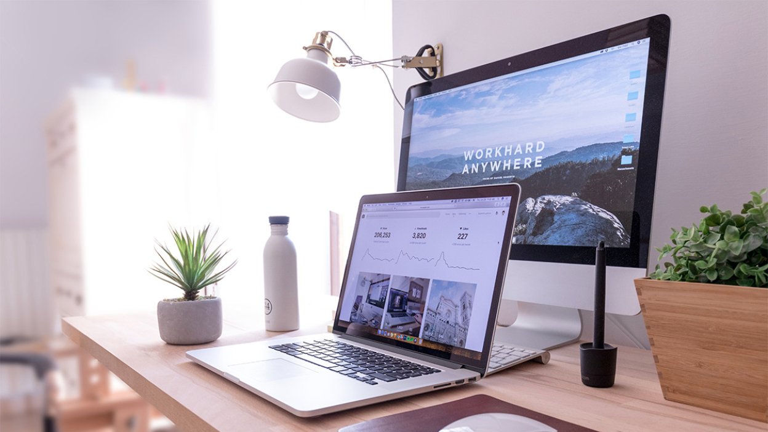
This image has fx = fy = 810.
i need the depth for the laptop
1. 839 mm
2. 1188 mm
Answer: 2
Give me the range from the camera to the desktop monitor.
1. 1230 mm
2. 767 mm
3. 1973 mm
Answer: 1
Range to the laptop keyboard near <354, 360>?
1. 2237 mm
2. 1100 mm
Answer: 2
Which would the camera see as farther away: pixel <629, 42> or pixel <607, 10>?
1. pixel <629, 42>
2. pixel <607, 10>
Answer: 2
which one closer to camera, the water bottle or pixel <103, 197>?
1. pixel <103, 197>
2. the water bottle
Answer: 1
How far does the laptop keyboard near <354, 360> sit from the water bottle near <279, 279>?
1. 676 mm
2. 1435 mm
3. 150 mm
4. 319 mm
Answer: 4
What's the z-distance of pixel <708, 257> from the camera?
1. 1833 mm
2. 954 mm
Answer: 2
